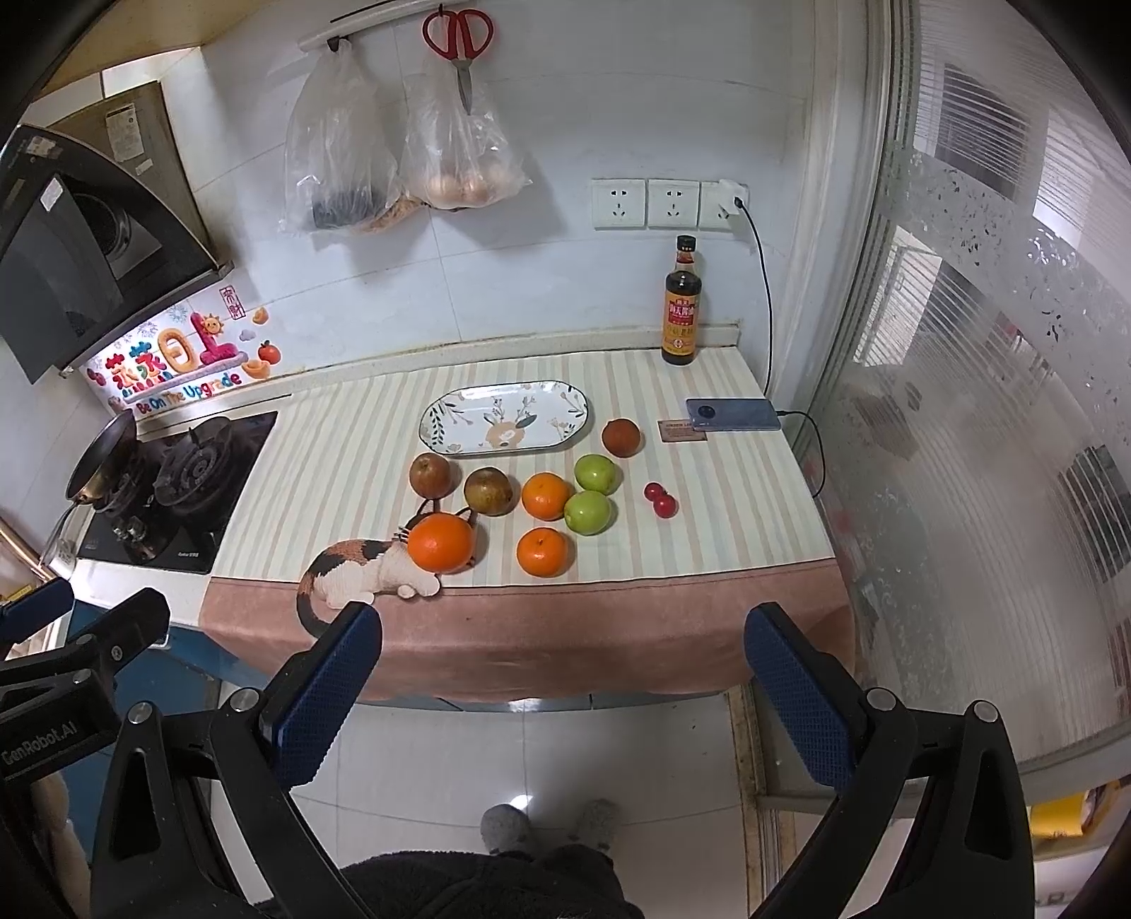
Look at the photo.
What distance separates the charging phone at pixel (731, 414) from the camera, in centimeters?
68.6cm

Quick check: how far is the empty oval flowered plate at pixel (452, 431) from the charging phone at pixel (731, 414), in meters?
0.465m

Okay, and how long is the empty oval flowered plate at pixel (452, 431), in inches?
11.2in

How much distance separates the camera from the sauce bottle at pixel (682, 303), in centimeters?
67.9cm

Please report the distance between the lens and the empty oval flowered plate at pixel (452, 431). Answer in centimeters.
70.6cm

